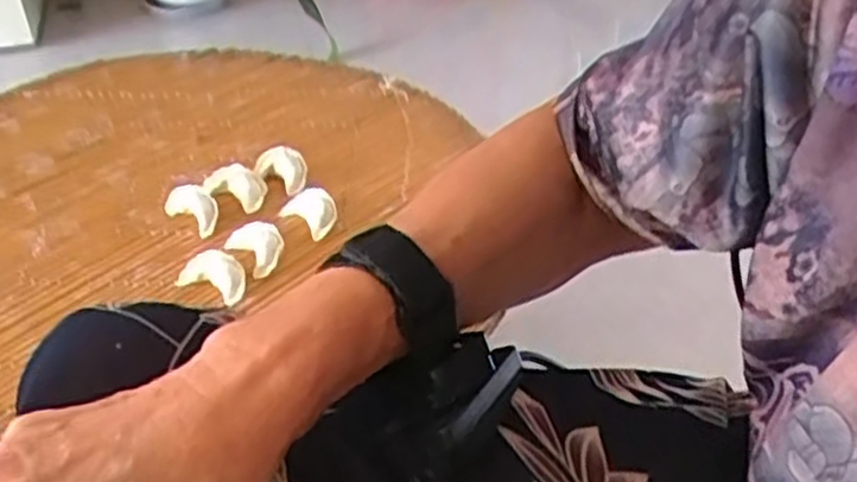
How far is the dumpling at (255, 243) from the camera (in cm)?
76.7
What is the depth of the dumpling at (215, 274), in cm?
74.3
